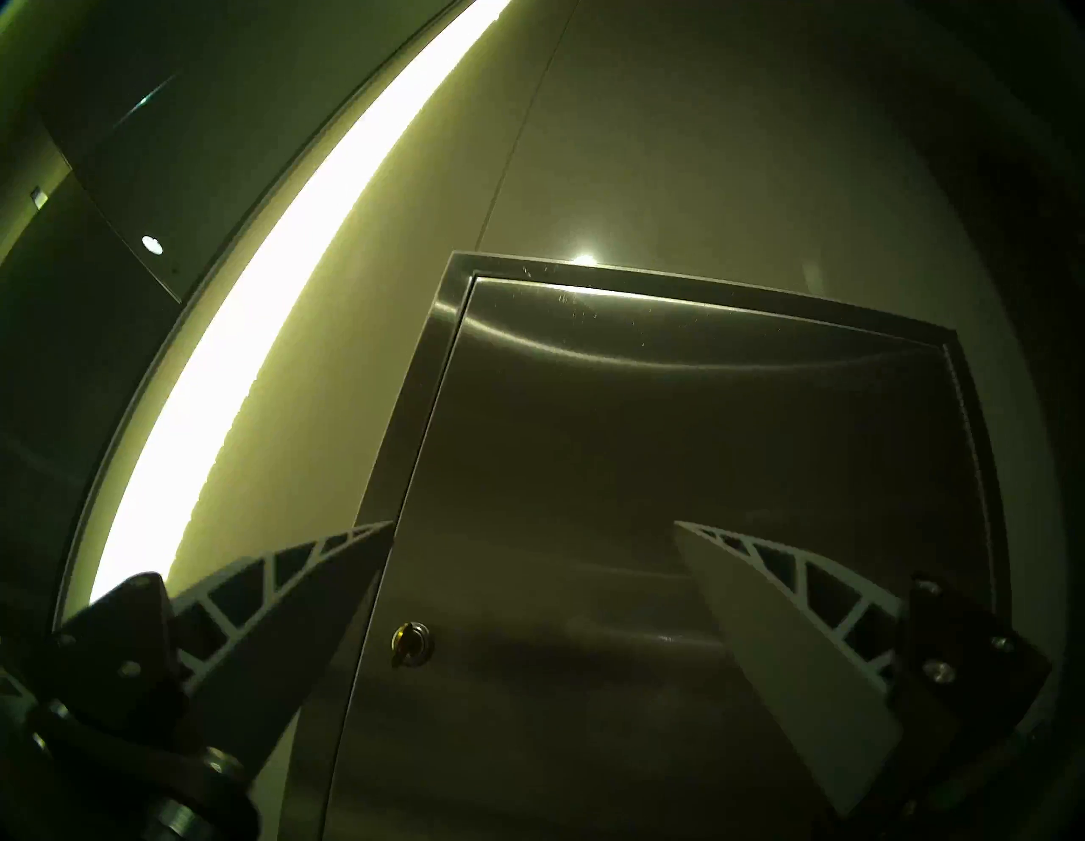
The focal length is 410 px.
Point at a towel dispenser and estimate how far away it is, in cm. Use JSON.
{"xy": [644, 469], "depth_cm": 24.2}
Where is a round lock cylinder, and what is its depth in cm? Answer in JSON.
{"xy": [416, 645], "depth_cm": 20.3}
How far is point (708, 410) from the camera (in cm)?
25.8
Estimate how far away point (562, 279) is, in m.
0.312
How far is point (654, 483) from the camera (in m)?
0.238
